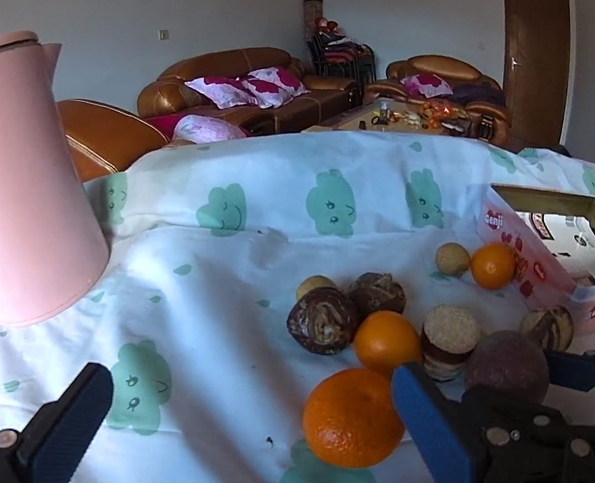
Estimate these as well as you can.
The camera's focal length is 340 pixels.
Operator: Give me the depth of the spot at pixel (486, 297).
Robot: The spot at pixel (486, 297) sits about 22.5 centimetres away.
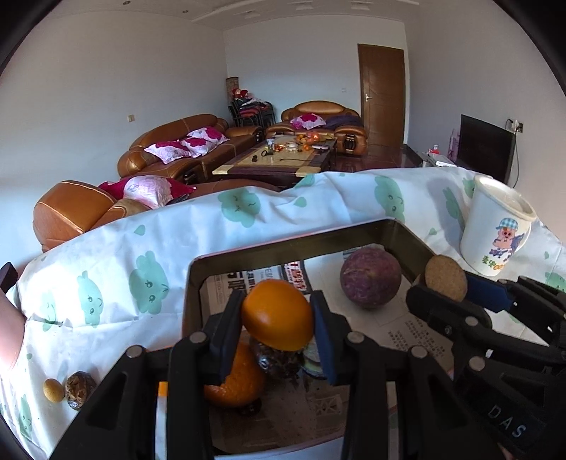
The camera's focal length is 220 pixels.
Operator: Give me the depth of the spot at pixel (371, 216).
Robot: The spot at pixel (371, 216) sits about 21.8 centimetres away.
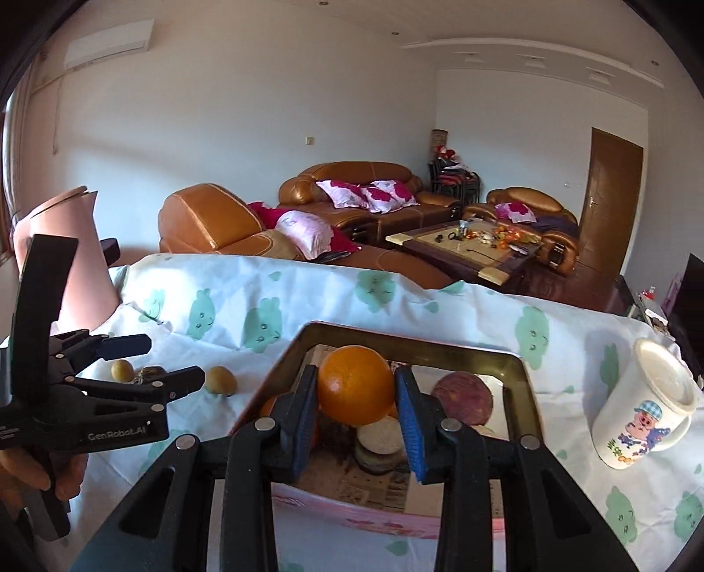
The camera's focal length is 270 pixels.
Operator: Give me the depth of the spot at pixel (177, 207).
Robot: The spot at pixel (177, 207) sits about 112.4 centimetres away.
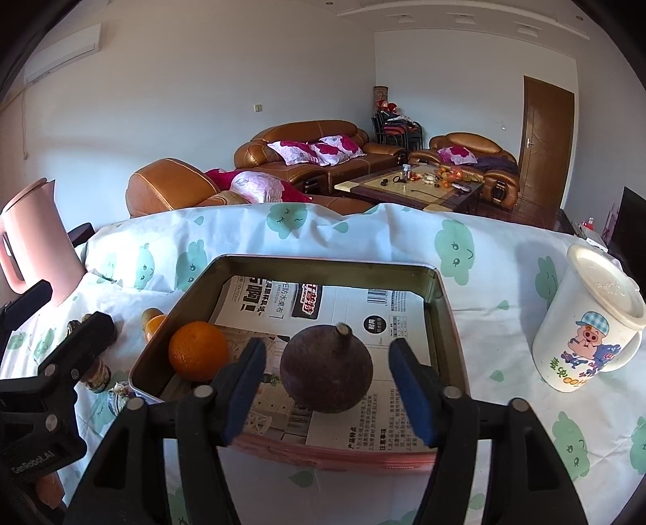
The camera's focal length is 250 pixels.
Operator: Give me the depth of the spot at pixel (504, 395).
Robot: The spot at pixel (504, 395) sits about 13.6 centimetres away.
